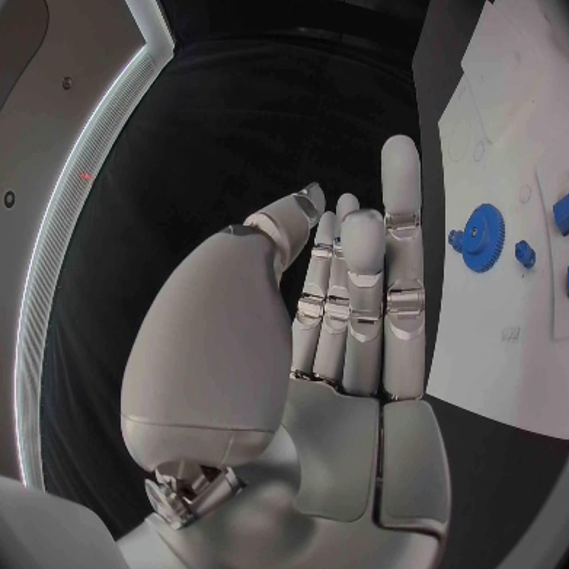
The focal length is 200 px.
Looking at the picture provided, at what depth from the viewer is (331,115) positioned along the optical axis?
21.63 inches

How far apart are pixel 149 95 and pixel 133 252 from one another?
99.4 cm

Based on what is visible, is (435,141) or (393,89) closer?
(435,141)

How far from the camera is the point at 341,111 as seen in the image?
544mm

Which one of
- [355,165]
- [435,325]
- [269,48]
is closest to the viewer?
[435,325]

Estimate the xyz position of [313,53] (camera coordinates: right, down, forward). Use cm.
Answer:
(14.1, -79.9, 61.5)

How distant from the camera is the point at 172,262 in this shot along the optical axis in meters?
0.59

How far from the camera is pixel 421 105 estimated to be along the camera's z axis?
336 millimetres

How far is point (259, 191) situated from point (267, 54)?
25.45 inches

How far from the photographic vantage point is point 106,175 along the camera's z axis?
81.9cm

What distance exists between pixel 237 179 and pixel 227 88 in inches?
17.72

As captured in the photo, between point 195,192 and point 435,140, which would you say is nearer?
point 435,140

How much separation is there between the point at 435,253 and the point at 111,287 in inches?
41.87

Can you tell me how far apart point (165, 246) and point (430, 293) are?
74.3 centimetres

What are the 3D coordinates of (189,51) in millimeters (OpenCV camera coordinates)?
(-641, -1274, 867)

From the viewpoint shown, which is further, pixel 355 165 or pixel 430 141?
pixel 355 165

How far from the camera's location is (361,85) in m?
0.55

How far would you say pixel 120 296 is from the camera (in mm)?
632

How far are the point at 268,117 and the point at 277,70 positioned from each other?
0.817 feet

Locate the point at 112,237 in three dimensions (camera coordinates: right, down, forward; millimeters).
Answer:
(-803, -158, 697)

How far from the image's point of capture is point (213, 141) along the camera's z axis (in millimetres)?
635

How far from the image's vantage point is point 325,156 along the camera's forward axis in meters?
0.53

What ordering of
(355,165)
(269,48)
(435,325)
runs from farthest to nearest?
(269,48) > (355,165) > (435,325)
